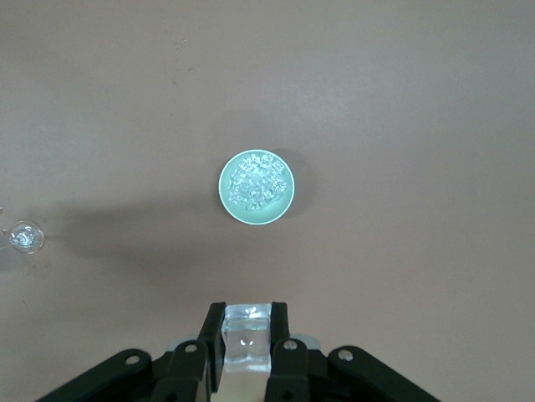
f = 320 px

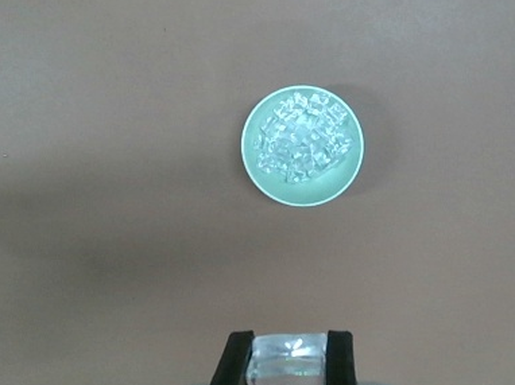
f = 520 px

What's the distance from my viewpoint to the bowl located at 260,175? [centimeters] 59.5 cm
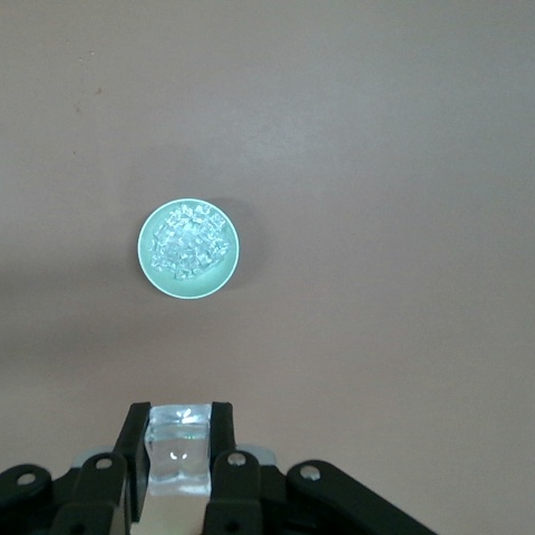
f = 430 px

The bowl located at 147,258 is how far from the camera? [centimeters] 59.3 cm
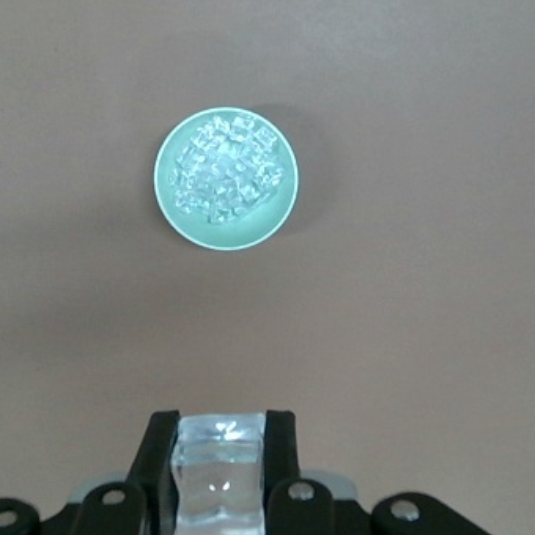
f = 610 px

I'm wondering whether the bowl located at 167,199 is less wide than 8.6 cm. Nope
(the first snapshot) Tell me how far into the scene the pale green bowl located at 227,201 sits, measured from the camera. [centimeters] 59.5 cm
